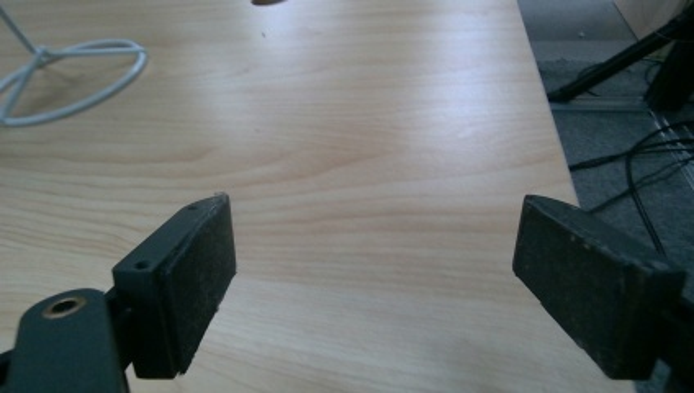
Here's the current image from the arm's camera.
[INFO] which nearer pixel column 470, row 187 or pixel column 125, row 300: Pixel column 125, row 300.
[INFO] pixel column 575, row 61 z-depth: 1.37 m.
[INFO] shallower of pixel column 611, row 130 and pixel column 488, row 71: Pixel column 488, row 71.
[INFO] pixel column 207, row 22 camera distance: 0.37 m.
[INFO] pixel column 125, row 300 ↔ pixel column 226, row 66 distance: 0.27 m.
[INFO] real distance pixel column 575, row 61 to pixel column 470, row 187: 1.54 m.
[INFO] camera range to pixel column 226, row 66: 0.30 m.
